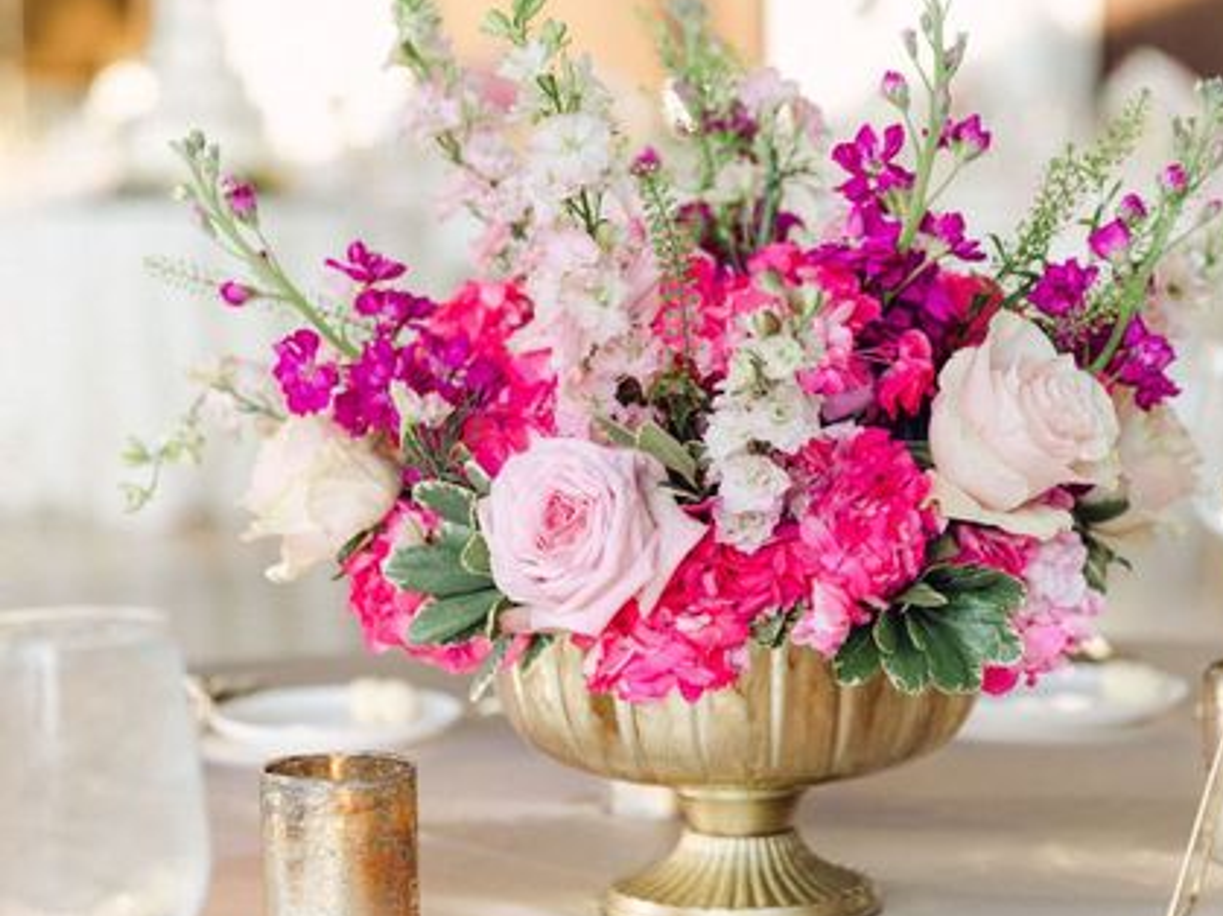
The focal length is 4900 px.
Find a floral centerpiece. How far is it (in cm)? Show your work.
Position in the image: (719, 380)
Opposite edges: (132, 450), (1174, 363)
Size in pixels = √((1174 − 132)² + (450 − 363)²) = 1046 px
Physical size ≈ 43.2 cm
Distance = focal length × physical size ÷ size in pixels = 4900 × 43.2 ÷ 1046 = 202.4 cm
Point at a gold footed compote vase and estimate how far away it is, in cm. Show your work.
Position in the image: (734, 780)
Opposite edges: (512, 722), (938, 745)
Size in pixels = √((938 − 512)² + (745 − 722)²) = 427 px
Physical size ≈ 18.1 cm
Distance = focal length × physical size ÷ size in pixels = 4900 × 18.1 ÷ 427 = 207.7 cm
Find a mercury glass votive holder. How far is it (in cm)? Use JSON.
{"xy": [340, 879], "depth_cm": 199.7}
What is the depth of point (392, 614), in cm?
209.5
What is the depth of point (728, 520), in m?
1.985
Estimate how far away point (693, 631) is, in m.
1.993
